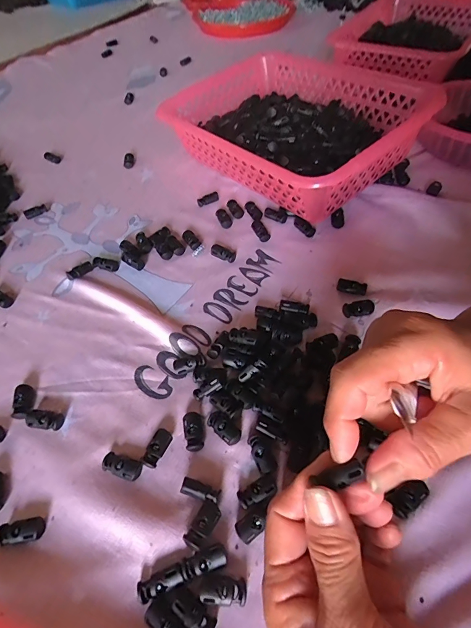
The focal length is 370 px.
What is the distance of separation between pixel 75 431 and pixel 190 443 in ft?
0.309

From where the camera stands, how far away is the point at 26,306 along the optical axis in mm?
374

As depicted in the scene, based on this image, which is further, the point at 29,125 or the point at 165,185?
the point at 29,125

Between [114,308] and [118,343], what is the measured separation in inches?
1.66

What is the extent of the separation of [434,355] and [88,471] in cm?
24.3

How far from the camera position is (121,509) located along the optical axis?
0.249m

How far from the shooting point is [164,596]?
22.1 cm

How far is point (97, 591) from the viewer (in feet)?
0.731

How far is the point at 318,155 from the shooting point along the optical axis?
1.371ft

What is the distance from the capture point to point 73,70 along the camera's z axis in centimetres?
75.9

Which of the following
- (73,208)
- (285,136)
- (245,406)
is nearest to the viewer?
(245,406)

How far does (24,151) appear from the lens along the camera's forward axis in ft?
1.853

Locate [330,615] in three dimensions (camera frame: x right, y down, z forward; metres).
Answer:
(0.040, 0.127, 0.155)

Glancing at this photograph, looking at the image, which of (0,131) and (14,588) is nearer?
(14,588)

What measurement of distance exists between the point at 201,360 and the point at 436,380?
0.186 m

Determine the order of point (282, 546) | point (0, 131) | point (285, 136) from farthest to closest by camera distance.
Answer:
point (0, 131) → point (285, 136) → point (282, 546)

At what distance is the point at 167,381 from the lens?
12.36 inches

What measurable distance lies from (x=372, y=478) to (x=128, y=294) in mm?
283

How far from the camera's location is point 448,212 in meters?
0.405

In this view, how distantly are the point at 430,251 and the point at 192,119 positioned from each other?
0.365 metres

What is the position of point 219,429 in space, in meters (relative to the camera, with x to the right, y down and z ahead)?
(-0.012, 0.087, 0.278)

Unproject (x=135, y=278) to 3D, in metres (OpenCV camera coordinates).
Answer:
(-0.107, -0.038, 0.391)

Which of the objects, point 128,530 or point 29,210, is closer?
point 128,530
